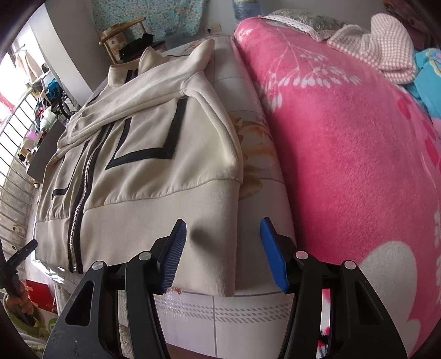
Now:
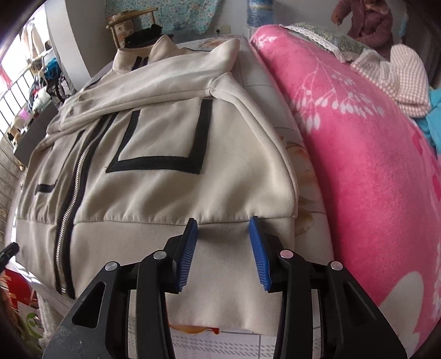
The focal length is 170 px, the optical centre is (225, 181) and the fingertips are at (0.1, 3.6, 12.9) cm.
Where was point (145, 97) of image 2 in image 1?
[133, 106]
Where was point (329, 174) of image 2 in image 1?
[289, 145]
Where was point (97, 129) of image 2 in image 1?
[99, 138]
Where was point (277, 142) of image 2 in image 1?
[225, 123]
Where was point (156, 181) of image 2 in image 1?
[138, 169]
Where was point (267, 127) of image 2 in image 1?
[220, 113]
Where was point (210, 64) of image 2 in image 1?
[186, 68]
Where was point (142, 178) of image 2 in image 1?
[130, 168]
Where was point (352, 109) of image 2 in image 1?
[314, 82]
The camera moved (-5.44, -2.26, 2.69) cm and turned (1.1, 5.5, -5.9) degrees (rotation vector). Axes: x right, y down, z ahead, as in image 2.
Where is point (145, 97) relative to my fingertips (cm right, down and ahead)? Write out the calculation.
Same point in image 1: (133, 106)
Lens distortion: too large to triangulate
Depth by eye ≈ 21.5 cm
Right of the camera ≈ -12.2 cm
Down from the camera ≈ -12.8 cm
Offset = (right, down, depth) - fingertips = (-12.2, -12.8, 21.5) - (0.1, 3.6, 12.9) = (-12.3, -16.4, 8.6) cm
Between the fingers? no
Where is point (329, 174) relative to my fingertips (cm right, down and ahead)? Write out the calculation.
Same point in image 1: (289, 145)
Lens distortion: too large to triangulate
Depth by eye ≈ 15.7 cm
Right of the camera ≈ 11.2 cm
Down from the camera ≈ -0.8 cm
Offset = (right, down, depth) - fingertips = (11.2, -0.8, 15.7) - (0.1, 3.6, 12.9) = (11.1, -4.4, 2.8) cm
Between the fingers? no
